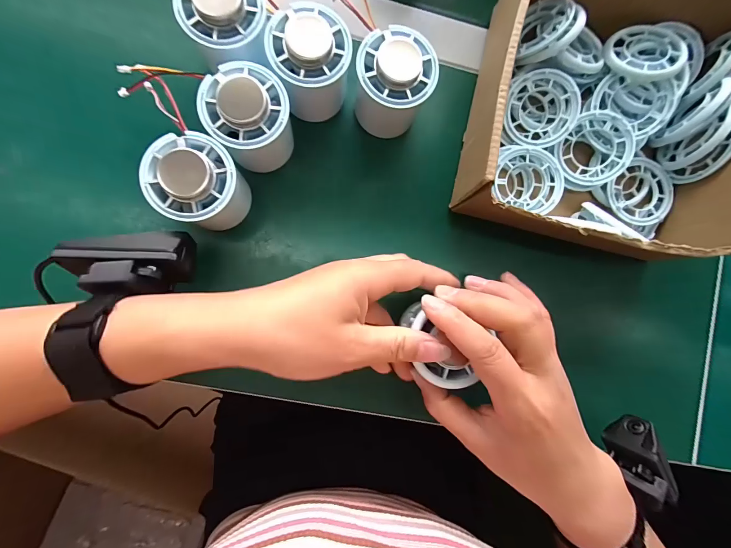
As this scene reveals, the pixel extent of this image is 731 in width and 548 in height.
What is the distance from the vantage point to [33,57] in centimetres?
43.0

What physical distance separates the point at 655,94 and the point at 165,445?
74.7 cm

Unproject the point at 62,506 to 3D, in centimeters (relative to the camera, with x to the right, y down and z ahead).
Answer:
(-81.2, 62.2, 85.1)

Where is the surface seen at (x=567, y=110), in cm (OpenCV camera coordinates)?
(16.2, -13.1, 25.5)

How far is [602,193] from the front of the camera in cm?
27.1

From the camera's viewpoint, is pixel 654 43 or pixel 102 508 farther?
pixel 102 508

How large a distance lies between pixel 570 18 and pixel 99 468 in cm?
77.3

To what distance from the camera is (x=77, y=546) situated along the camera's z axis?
824 millimetres

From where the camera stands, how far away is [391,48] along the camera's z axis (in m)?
0.211

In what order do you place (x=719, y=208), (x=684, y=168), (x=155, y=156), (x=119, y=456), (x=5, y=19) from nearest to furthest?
1. (x=155, y=156)
2. (x=719, y=208)
3. (x=684, y=168)
4. (x=5, y=19)
5. (x=119, y=456)

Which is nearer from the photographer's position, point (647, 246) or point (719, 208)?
point (647, 246)

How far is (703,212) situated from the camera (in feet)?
0.806

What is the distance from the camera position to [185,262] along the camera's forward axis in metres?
0.207

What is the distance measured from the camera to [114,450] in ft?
1.591

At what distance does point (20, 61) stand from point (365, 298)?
58.9 centimetres

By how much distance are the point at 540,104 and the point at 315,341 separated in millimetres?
268

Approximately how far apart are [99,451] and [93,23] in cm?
64.3

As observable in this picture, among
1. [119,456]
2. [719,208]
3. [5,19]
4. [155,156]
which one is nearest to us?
[155,156]

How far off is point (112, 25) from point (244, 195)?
512 millimetres

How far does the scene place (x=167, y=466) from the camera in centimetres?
51.7

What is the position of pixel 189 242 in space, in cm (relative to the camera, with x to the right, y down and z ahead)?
(-11.8, -2.1, 21.2)

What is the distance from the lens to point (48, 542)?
0.823m

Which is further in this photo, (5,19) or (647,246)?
(5,19)
